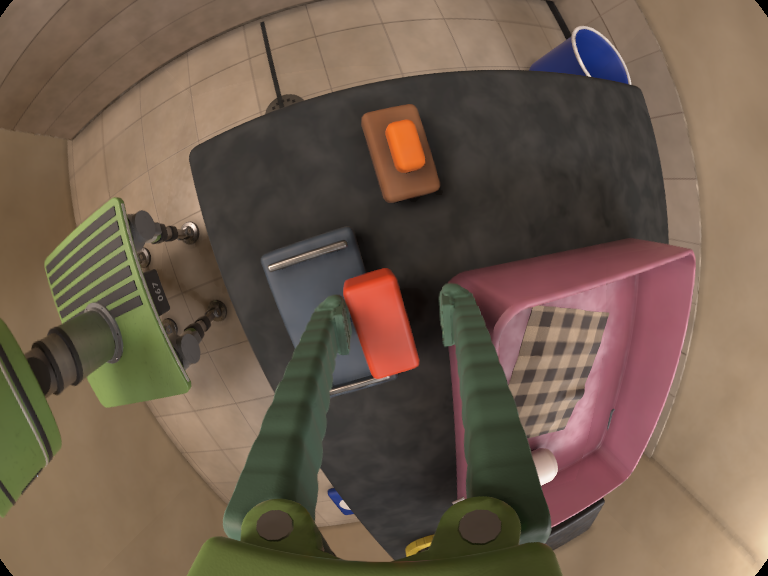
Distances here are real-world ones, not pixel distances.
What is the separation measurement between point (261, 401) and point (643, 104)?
1688 millimetres

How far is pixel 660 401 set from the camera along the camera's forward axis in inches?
11.80

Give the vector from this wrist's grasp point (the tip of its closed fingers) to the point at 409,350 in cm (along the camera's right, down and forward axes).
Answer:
(1.3, 3.2, 0.7)

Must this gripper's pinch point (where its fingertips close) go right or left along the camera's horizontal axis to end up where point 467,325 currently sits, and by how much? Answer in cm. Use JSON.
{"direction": "right", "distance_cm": 3.9}

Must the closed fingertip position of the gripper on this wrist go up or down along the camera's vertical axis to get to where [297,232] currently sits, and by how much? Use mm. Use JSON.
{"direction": "up", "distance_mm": 82}

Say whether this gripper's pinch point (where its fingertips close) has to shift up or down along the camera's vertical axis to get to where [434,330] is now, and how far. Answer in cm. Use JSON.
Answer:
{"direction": "down", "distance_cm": 3.0}

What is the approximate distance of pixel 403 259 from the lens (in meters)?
0.31

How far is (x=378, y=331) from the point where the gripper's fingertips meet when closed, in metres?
0.02

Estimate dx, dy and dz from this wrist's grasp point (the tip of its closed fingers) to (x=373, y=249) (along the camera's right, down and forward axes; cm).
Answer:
(-2.0, -6.4, 7.5)

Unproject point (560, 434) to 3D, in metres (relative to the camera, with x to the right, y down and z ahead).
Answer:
(0.336, 0.279, 0.416)

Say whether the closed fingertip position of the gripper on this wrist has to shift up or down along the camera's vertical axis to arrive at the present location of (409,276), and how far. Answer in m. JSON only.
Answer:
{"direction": "up", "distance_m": 0.035}

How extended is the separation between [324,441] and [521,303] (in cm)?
32.9

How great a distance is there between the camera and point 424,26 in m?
0.88

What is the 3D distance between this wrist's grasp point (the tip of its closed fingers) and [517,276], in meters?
0.13

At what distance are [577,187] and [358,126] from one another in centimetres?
30.4

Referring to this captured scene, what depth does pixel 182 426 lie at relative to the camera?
121.1cm

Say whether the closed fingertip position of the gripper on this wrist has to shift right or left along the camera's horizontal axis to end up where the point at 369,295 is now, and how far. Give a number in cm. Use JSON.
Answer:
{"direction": "left", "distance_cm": 2.0}

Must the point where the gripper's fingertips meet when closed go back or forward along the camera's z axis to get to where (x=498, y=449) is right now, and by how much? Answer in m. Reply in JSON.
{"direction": "back", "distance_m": 0.166}

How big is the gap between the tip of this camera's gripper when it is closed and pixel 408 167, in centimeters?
13.3

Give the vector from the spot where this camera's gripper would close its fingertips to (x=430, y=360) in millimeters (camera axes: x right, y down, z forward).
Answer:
(50, 70, 116)
